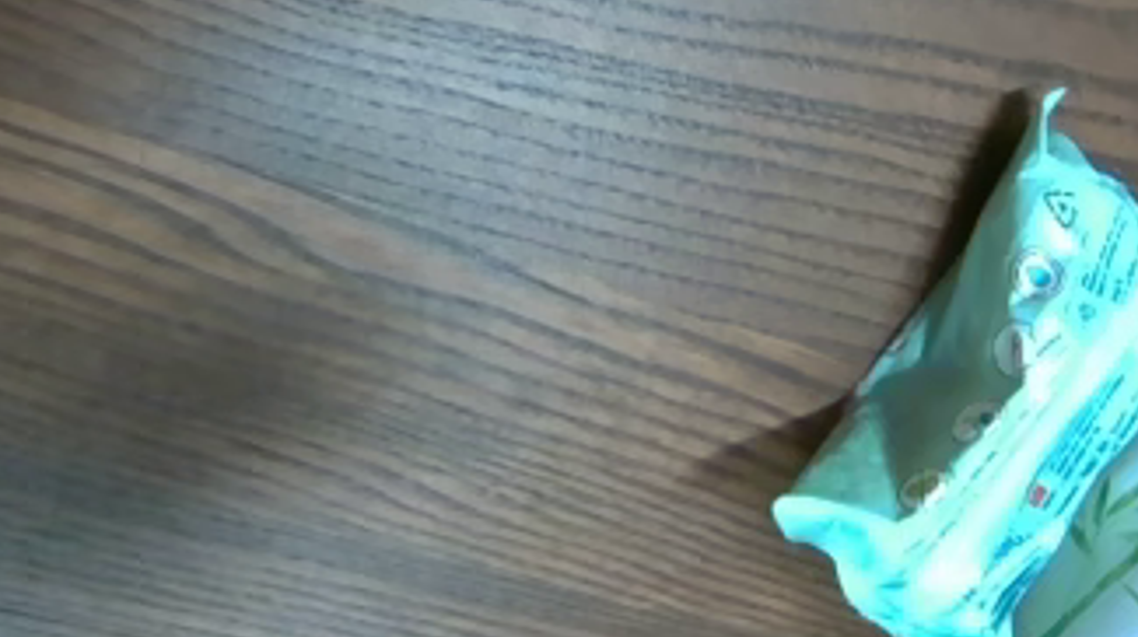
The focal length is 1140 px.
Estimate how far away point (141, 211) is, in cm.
23.4
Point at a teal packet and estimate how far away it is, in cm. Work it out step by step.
Location: (1041, 355)
Opposite edges: (909, 318), (1114, 454)
Size in the image = √((1114 − 909)² + (454 − 318)²) = 246 px
True size ≈ 5.7 cm
Depth = focal length × true size / size in the image = 1140 × 5.7 / 246 = 26.4 cm
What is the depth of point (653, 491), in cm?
27.5
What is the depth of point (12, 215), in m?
0.23
